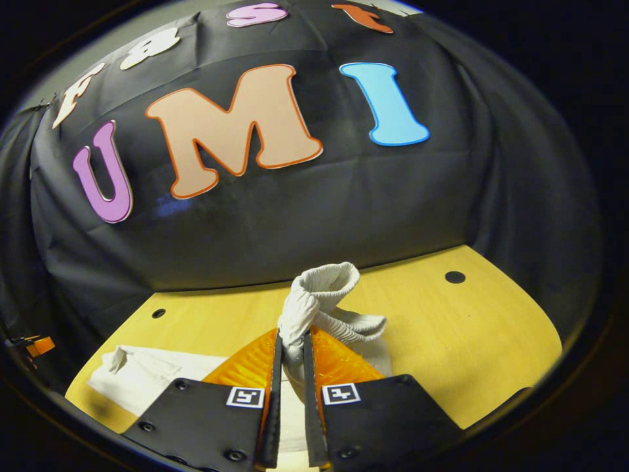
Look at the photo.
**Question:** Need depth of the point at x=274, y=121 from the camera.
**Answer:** approximately 45.2 cm

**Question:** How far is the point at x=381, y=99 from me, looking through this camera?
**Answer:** approximately 44.7 cm

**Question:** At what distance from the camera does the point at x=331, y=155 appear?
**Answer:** approximately 51.3 cm

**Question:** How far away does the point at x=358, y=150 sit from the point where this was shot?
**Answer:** approximately 51.5 cm

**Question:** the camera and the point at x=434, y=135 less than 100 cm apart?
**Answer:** yes

